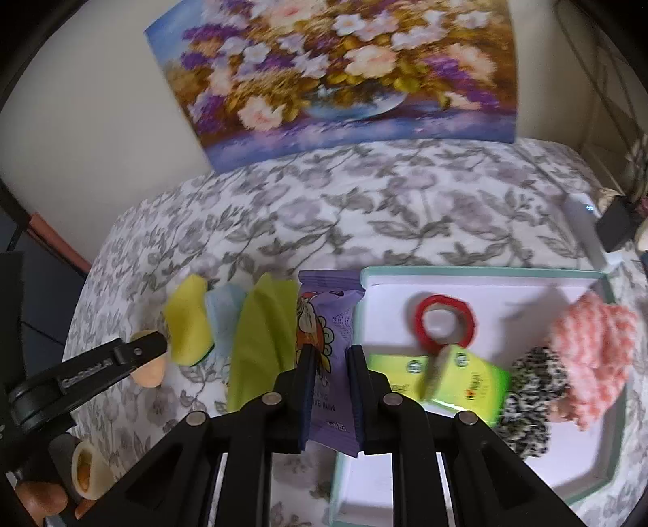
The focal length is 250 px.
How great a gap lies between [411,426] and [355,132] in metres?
0.423

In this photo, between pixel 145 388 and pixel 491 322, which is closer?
pixel 491 322

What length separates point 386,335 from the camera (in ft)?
0.723

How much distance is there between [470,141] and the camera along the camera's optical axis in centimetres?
32.0

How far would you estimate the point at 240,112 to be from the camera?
1.127ft

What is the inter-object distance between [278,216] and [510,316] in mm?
296

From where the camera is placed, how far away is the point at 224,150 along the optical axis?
0.411 m

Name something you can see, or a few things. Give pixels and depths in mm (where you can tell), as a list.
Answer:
- teal-rimmed tray (478, 273): 202 mm
- leopard scrunchie (531, 397)
- ball (149, 371): 151 mm
- purple snack packet (328, 324): 112 mm
- flower painting (344, 73): 276 mm
- red tape roll (444, 326): 208 mm

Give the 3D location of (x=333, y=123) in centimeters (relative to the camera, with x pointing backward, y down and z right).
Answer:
(-35.4, -27.1, 0.8)

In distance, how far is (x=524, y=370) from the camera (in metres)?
0.143

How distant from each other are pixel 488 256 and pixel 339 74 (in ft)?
1.090

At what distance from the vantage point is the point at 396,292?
0.777ft

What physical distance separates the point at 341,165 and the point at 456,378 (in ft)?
1.093

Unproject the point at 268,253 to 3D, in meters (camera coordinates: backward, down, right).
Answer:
(-0.307, -0.040, -0.076)

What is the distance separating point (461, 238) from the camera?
247mm

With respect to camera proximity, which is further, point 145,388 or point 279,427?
point 145,388

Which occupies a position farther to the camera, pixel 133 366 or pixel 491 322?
pixel 491 322

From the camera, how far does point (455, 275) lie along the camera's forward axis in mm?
212
